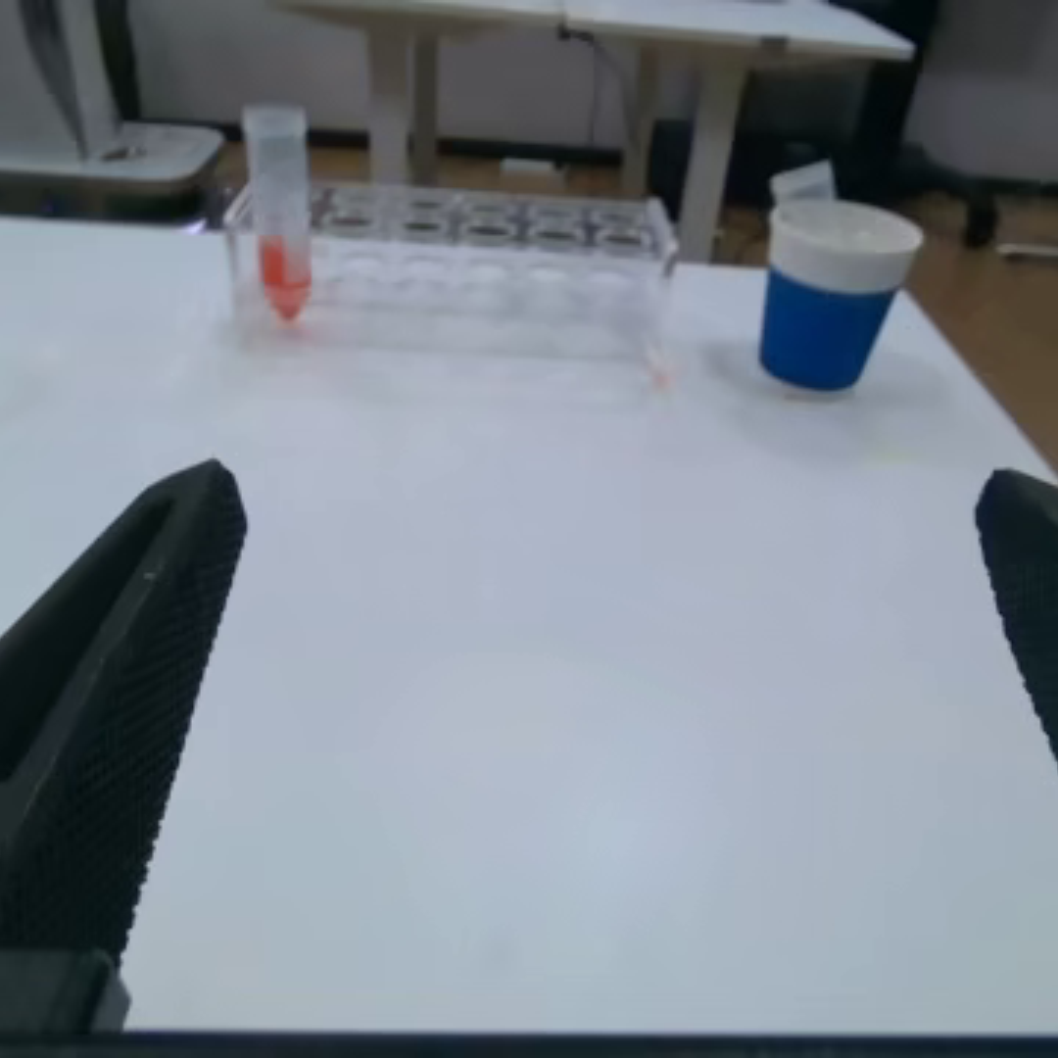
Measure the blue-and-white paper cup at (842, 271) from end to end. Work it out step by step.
Actual size: about 10.6 cm
Edge pixels: (834, 390), (848, 203)
Size in pixels = sqrt((848 - 834)^2 + (390 - 203)^2) = 188 px
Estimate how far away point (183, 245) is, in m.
0.648
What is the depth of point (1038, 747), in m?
0.345
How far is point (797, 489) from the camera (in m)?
0.466
